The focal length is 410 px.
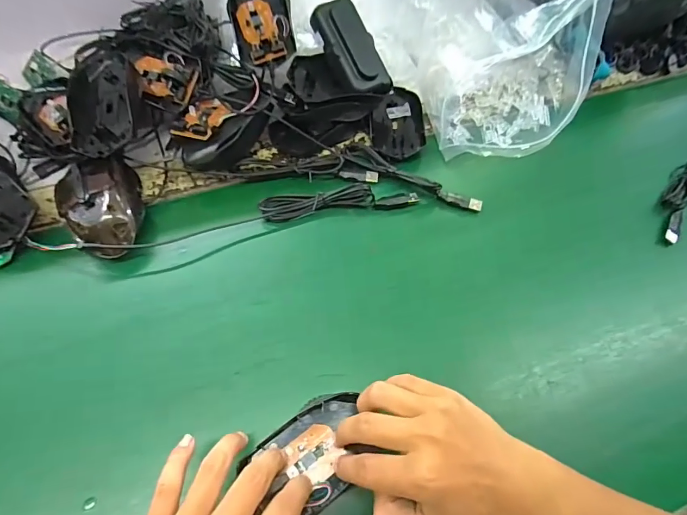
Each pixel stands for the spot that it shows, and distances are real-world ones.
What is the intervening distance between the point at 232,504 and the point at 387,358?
0.820ft

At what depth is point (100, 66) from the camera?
0.41 m

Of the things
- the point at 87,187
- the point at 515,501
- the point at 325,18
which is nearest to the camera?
the point at 515,501

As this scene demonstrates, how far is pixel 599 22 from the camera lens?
0.41m

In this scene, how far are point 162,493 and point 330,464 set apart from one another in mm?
113

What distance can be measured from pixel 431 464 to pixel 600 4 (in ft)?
1.52

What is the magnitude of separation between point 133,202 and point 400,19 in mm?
364

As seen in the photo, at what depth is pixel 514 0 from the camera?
48.2cm

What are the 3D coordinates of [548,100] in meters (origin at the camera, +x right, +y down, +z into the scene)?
(0.254, -0.194, 0.502)

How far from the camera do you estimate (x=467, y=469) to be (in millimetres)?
238

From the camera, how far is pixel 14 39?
0.55m

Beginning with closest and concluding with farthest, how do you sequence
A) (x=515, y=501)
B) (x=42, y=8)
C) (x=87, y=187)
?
(x=515, y=501) → (x=87, y=187) → (x=42, y=8)

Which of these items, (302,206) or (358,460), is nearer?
(358,460)

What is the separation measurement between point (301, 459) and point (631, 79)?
24.32 inches

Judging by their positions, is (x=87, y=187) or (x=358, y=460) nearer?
(x=358, y=460)

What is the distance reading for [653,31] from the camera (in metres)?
0.54

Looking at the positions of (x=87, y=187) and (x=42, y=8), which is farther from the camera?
(x=42, y=8)

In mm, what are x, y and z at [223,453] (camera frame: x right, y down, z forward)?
(-75, 122, 253)

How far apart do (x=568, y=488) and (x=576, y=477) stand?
0.43 inches

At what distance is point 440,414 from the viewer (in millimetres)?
255

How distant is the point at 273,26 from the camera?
42.8 cm

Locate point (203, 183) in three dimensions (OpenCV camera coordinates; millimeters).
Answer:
(-146, -76, 421)

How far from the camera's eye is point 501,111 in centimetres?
49.6
